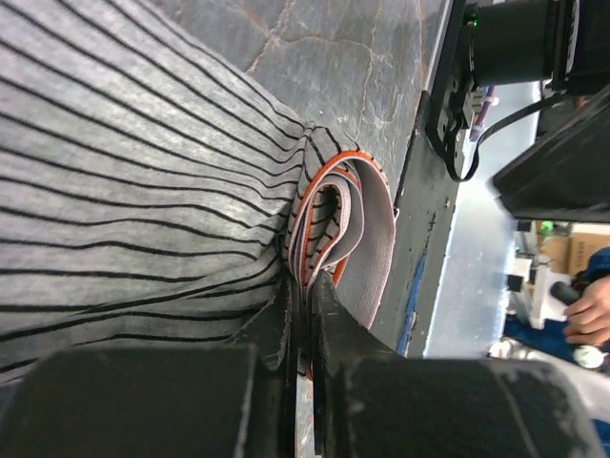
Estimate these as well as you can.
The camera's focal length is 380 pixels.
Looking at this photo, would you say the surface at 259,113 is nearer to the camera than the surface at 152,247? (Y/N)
N
